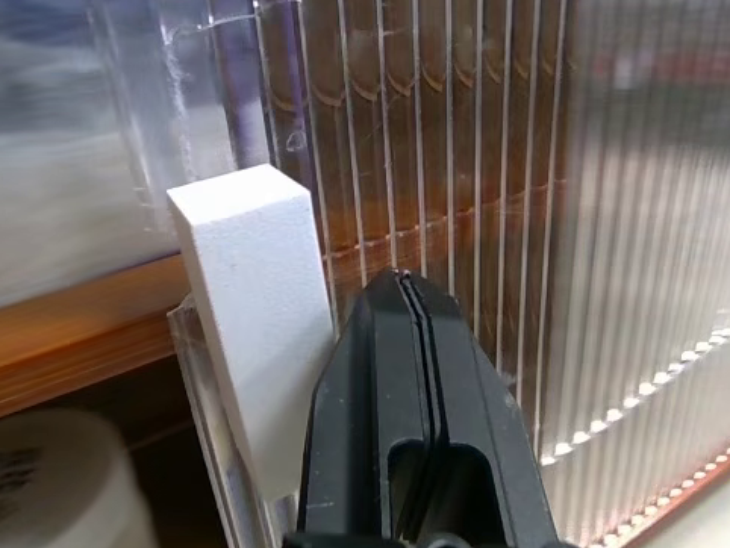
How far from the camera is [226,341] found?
0.082m

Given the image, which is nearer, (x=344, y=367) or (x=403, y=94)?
(x=344, y=367)

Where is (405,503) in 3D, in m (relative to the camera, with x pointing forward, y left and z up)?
(0.074, -0.005, -0.028)

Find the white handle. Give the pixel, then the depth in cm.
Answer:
(247, 312), 8.4 cm

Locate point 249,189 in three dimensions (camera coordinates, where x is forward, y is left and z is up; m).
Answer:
(0.089, 0.017, 0.013)

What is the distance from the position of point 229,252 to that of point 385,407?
0.100 ft

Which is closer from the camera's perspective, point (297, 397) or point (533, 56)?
point (297, 397)

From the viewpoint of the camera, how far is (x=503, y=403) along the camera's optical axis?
7.6 centimetres

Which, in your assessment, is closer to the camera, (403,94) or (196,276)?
(196,276)

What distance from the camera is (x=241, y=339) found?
0.276ft

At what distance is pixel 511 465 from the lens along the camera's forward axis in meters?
0.068

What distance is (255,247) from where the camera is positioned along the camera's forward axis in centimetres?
8.4

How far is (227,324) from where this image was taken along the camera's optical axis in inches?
3.24

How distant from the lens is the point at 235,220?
83mm

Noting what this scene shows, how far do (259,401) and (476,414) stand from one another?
0.033m

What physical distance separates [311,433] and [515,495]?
2.5 centimetres

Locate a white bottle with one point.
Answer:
(12, 516)

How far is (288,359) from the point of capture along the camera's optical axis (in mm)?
90
